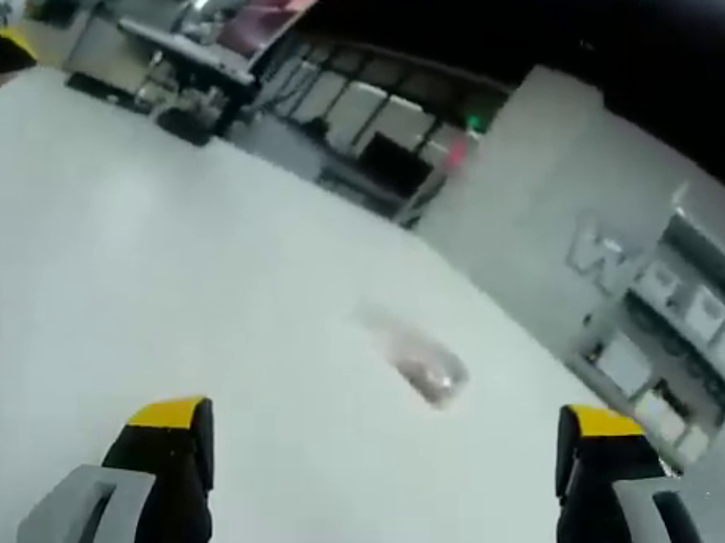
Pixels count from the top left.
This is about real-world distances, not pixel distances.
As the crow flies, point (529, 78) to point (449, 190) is 1.37 metres.
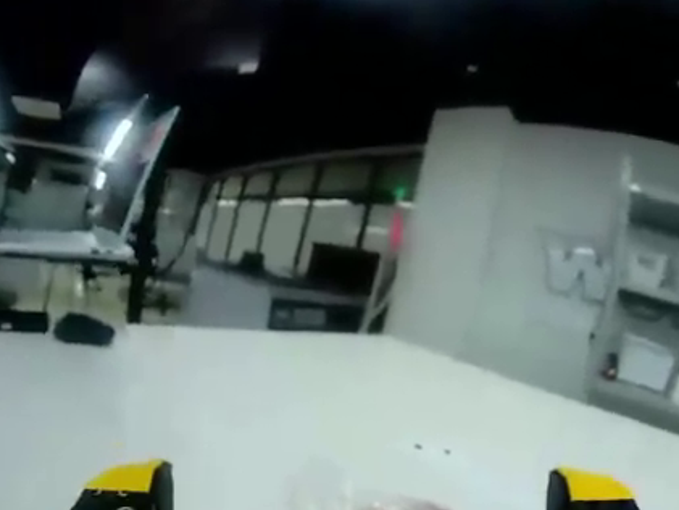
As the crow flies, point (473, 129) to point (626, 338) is 2.08 metres.
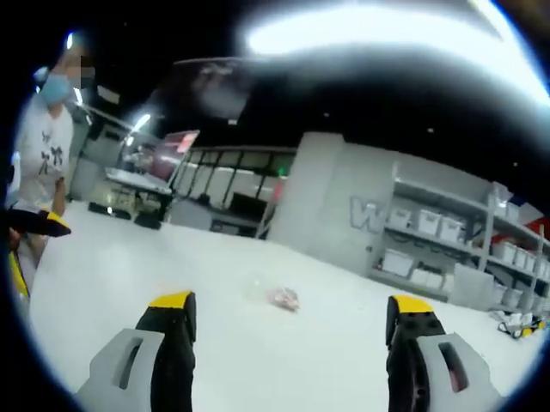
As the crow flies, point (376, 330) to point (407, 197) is 2.25 metres.
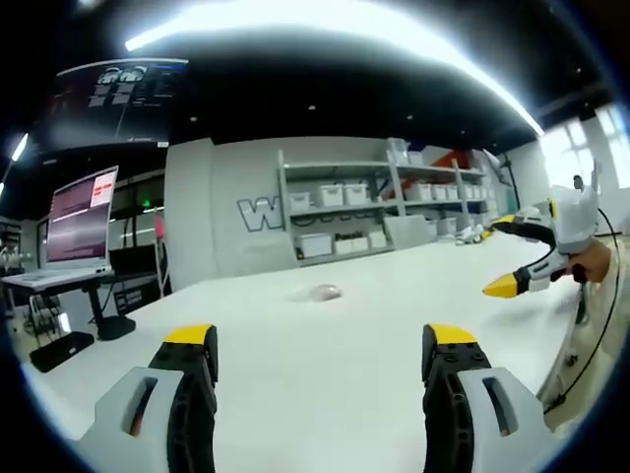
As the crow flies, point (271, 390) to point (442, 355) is 0.16 metres.
